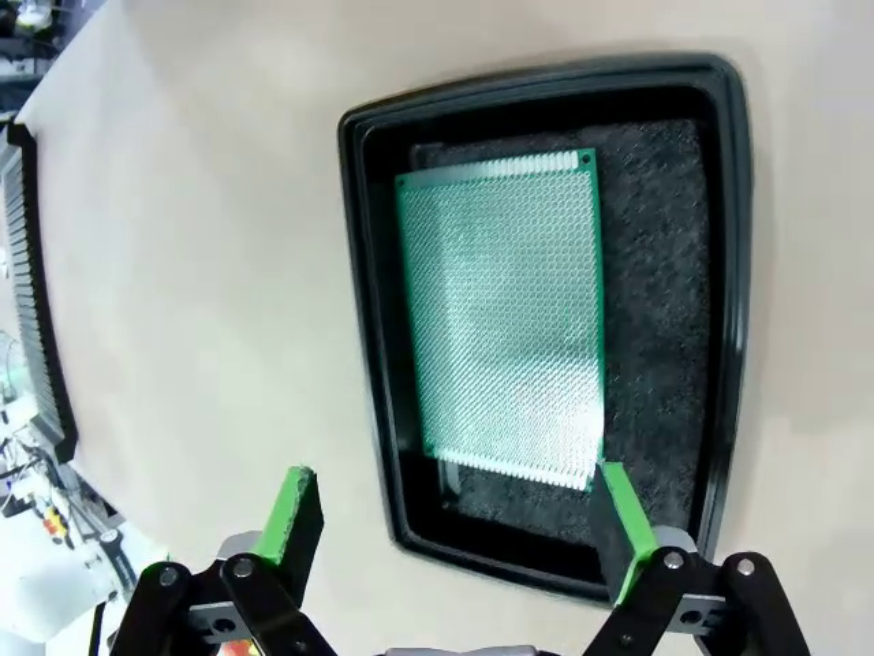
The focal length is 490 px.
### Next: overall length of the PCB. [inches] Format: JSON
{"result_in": 4.8}

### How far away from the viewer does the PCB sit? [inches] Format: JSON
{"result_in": 6.9}

